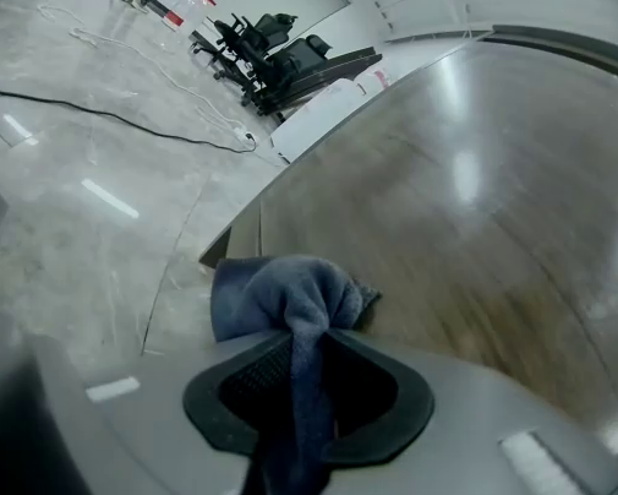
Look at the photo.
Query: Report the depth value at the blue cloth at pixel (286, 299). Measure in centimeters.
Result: 9.9 cm
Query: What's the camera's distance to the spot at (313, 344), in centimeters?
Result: 9.2 cm
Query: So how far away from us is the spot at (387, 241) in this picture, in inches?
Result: 4.1 in
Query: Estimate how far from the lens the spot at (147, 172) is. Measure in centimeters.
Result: 33.5 cm
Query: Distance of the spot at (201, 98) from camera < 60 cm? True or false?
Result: False
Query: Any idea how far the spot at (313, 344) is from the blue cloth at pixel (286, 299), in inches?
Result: 1.1 in
